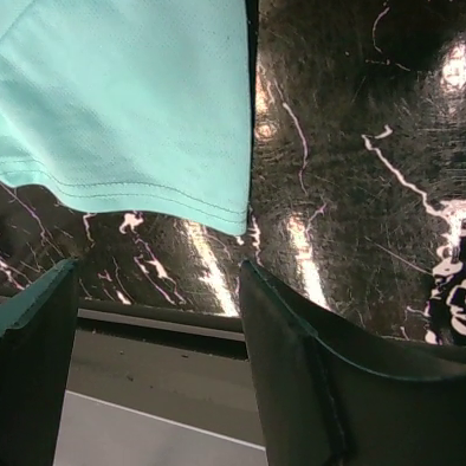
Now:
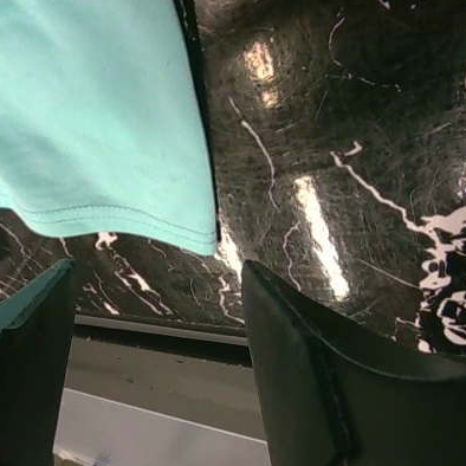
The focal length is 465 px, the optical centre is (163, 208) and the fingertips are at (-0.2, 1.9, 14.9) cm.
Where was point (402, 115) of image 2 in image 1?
[432, 100]
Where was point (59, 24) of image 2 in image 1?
out of view
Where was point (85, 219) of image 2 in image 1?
[120, 195]
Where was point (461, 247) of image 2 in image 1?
out of view
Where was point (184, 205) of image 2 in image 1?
[220, 183]
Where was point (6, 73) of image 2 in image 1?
[68, 45]
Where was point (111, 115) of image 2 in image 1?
[163, 90]
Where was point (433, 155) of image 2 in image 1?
[456, 140]
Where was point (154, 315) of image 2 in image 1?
[166, 304]
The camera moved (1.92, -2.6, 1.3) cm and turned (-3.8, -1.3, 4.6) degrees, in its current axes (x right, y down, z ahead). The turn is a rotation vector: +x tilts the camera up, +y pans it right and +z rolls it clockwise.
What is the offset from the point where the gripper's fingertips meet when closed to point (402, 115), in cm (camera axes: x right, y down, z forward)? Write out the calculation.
Match in image 1: (432, 100)
Lens distortion: small
Without the rotation = (432, 100) rotated by (3.8, 1.3, -4.6) degrees = (441, 43)
Shift in y = 43 − 115 = -72 px
Pixels from centre = 43 − 208 = -165 px
Depth = (focal length × move down − pixels from centre × move ahead) ÷ shift = (465 × (-2.6) − (-165) × 1.3) ÷ (-72) = (-1209 − (-214.5)) ÷ (-72) = -994.5 ÷ (-72) = 13.8 cm
Right of the camera = (x − centre x) × depth ÷ focal length = (402 − 163) × 13.8 ÷ 465 = 7.1 cm
Down from the camera = (y − centre y) × depth ÷ focal length = (115 − 208) × 13.8 ÷ 465 = -2.8 cm
Offset = (right, down, depth) − fingertips = (7.1, -2.8, 13.8) − (-0.2, 1.9, 14.9) = (7.3, -4.7, -1.1) cm
Between the fingers? no
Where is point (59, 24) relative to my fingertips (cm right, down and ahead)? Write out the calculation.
Match in image 1: out of view, so can't triangulate
Depth by eye ≈ 16.0 cm
Right of the camera = (x − centre x) × depth ÷ focal length = (59 − 163) × 16.0 ÷ 465 = -3.6 cm
Down from the camera = (y − centre y) × depth ÷ focal length = (24 − 208) × 16.0 ÷ 465 = -6.3 cm
Offset = (right, down, depth) − fingertips = (-3.6, -6.3, 16.0) − (-0.2, 1.9, 14.9) = (-3.4, -8.2, 1.1) cm
Between the fingers? no
